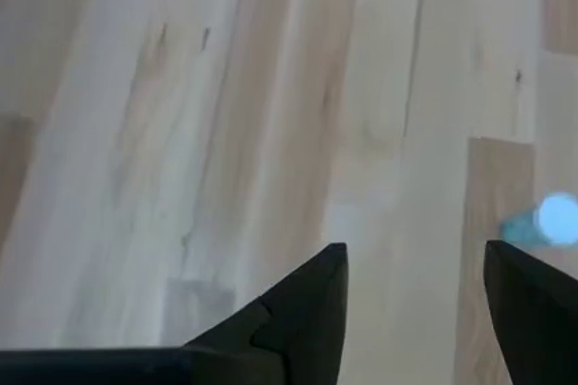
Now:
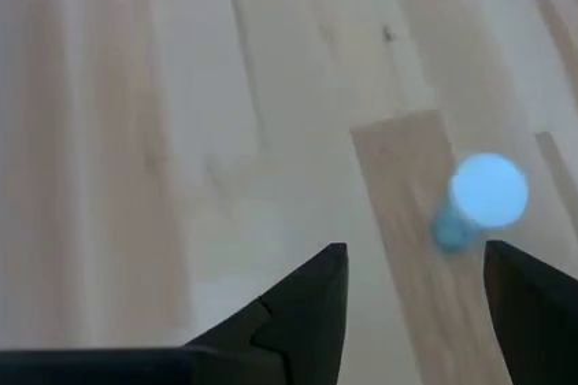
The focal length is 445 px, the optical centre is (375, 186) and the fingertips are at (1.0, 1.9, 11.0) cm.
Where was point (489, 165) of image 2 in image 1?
[568, 203]
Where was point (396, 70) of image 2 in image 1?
[516, 106]
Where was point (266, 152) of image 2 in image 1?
[407, 133]
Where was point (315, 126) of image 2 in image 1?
[445, 124]
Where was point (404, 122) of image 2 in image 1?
[508, 146]
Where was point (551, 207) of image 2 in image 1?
out of view
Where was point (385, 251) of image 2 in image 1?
[462, 232]
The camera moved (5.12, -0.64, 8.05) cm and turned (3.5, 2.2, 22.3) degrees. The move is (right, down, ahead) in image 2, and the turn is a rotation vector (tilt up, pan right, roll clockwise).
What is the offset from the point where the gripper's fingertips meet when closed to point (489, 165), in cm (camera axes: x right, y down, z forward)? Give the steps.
Same point in image 1: (568, 203)
Lens distortion: small
Without the rotation = (568, 203) rotated by (-3.5, -2.2, -22.3) degrees = (546, 159)
Disparity in x = 546 - 489 = 57 px
Pixels from centre = 546 - 375 = 171 px
Depth = (focal length * move right - pixels from centre * move ahead) / disparity = (445 * 5.12 - 171 * 8.05) / 57 = (2278.4 - 1376.55) / 57 = 901.85 / 57 = 15.8 cm
Right of the camera = (x - centre x) * depth / focal length = (489 - 375) * 15.8 / 445 = 4.0 cm
Down from the camera = (y - centre y) * depth / focal length = (165 - 186) * 15.8 / 445 = -0.7 cm
Offset = (right, down, depth) - fingertips = (4.0, -0.7, 15.8) - (1.0, 1.9, 11.0) = (3.0, -2.6, 4.8) cm
Between the fingers? no
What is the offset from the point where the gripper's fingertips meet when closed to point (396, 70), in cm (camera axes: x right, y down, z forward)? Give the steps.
Same point in image 1: (516, 106)
Lens distortion: small
Without the rotation = (516, 106) rotated by (-3.5, -2.2, -22.3) degrees = (462, 91)
Disparity in x = 462 - 396 = 66 px
Pixels from centre = 462 - 375 = 87 px
Depth = (focal length * move right - pixels from centre * move ahead) / disparity = (445 * 5.12 - 87 * 8.05) / 66 = (2278.4 - 700.35) / 66 = 1578.05 / 66 = 23.9 cm
Right of the camera = (x - centre x) * depth / focal length = (396 - 375) * 23.9 / 445 = 1.1 cm
Down from the camera = (y - centre y) * depth / focal length = (70 - 186) * 23.9 / 445 = -6.2 cm
Offset = (right, down, depth) - fingertips = (1.1, -6.2, 23.9) - (1.0, 1.9, 11.0) = (0.1, -8.1, 12.9) cm
Between the fingers? no
